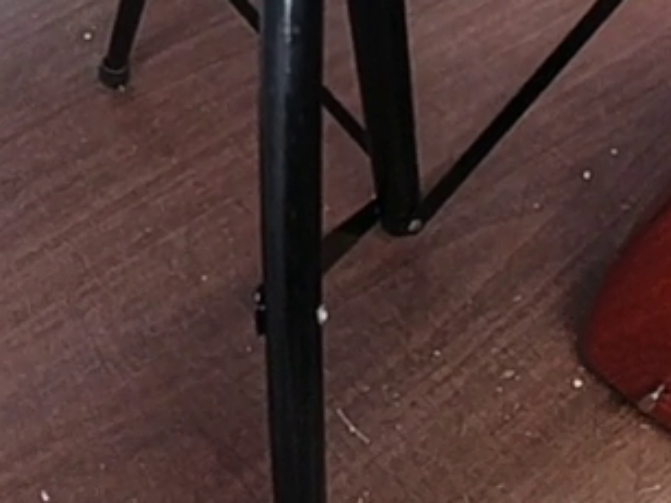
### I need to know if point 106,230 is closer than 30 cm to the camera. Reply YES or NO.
NO

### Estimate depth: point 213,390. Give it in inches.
roughly 11.8 in

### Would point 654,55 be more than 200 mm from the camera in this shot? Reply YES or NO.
YES

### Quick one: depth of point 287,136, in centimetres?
roughly 14.6 cm

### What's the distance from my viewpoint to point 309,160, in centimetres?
roughly 14.9 cm

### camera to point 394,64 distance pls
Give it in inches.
roughly 9.5 in

